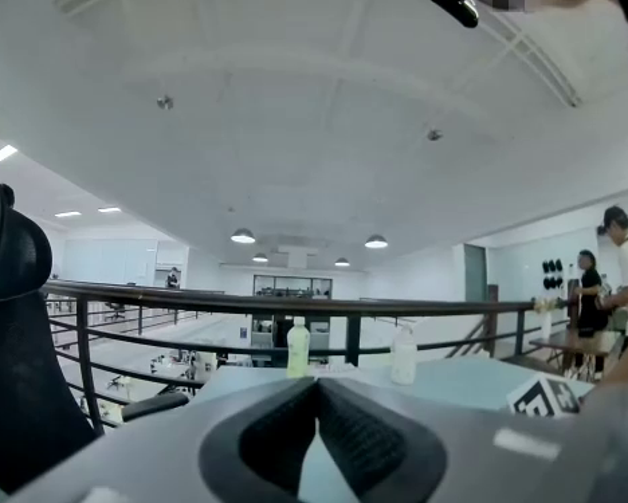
Range to the surface at column 196, row 132, in m?

approx. 2.87 metres

Where in the image can you see the white ceiling?

column 309, row 97

depth of the surface at column 426, row 259
Give it in m.

approx. 5.17 metres

